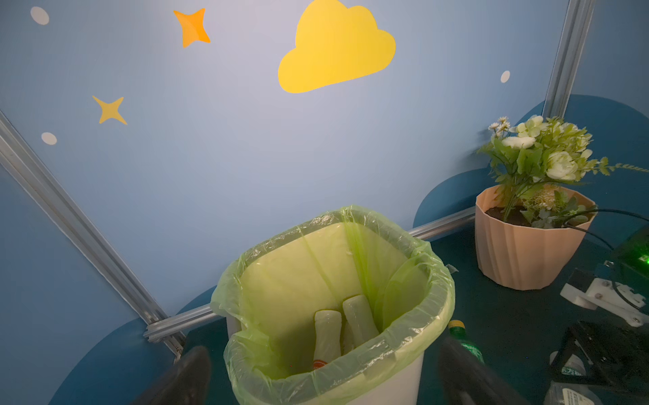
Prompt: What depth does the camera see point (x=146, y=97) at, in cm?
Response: I'd estimate 39.3 cm.

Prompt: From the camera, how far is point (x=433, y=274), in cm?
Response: Depth: 24.1 cm.

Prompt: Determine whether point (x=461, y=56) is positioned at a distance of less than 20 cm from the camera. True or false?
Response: false

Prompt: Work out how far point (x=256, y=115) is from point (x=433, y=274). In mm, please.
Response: About 406 mm apart.

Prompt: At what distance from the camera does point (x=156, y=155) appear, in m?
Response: Looks like 0.436 m.

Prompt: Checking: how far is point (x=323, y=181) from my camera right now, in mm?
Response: Somewhere near 551 mm.

